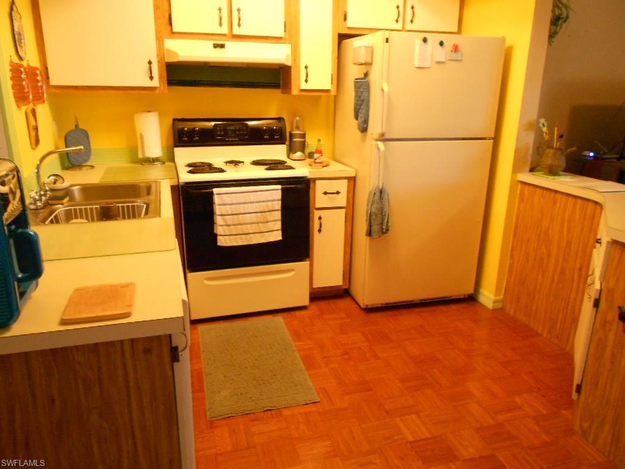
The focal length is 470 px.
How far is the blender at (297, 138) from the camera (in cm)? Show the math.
Edge pixels: (298, 116), (297, 160)
Real span ≈ 31.8 cm
Span in pixels = √((298 − 297)² + (160 − 116)²) = 44 px
Distance from the camera = focal length × real span / span in pixels = 470 × 31.8 / 44 = 339.7 cm
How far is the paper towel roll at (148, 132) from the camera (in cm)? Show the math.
Edge pixels: (145, 111), (151, 160)
Real span ≈ 32.0 cm
Span in pixels = √((151 − 145)² + (160 − 111)²) = 49 px
Distance from the camera = focal length × real span / span in pixels = 470 × 32.0 / 49 = 306.9 cm
